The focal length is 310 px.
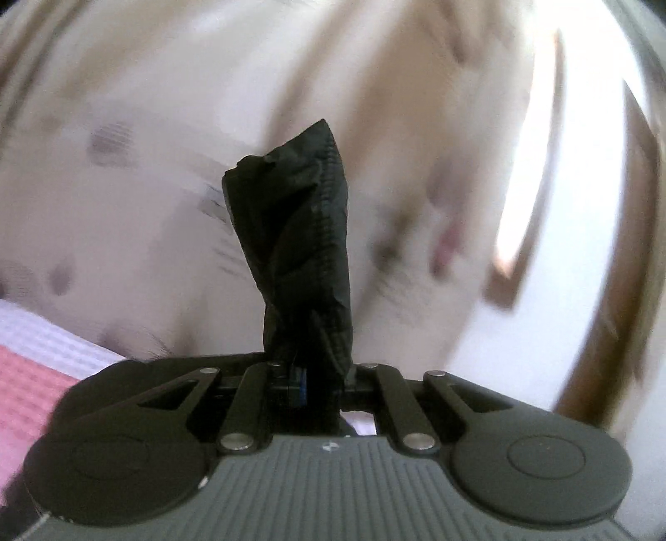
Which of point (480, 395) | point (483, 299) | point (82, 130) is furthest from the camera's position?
point (483, 299)

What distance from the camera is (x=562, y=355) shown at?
70.2 cm

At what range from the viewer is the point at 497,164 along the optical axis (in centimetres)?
45.9

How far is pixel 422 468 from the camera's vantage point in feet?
0.17

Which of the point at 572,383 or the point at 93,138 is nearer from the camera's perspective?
the point at 93,138

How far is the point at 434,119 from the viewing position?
0.43 m

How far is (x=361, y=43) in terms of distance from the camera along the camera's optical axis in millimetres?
342

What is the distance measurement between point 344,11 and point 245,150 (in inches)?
10.45

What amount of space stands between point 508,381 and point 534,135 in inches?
22.95

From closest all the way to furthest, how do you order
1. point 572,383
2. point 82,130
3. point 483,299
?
point 82,130
point 483,299
point 572,383

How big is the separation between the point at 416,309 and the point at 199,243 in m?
0.34

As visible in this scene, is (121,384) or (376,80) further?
(376,80)

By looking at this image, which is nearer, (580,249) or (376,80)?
(376,80)

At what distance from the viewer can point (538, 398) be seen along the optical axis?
71.0 cm

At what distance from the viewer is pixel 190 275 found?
420 mm

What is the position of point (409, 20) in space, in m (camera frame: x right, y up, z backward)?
(0.141, 0.445, -0.384)

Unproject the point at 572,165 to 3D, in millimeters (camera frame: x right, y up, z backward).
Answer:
(622, 287, -568)

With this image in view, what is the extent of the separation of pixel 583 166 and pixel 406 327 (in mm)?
681

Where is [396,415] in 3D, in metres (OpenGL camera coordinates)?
(0.017, -0.034, -0.070)

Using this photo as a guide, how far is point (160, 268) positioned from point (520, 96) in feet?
2.33

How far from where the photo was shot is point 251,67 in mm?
381

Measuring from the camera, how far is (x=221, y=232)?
1.392 ft

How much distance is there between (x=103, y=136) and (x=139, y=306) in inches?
10.80
